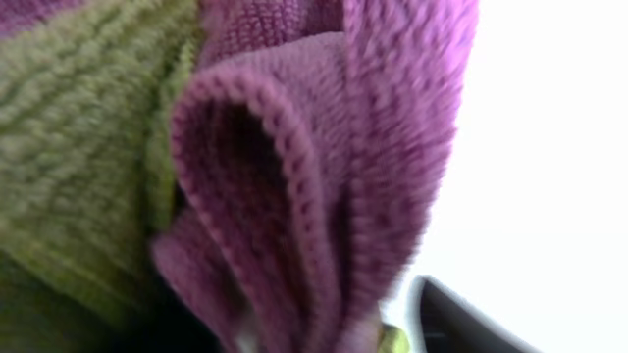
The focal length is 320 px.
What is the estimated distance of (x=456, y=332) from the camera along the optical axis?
7.8 cm
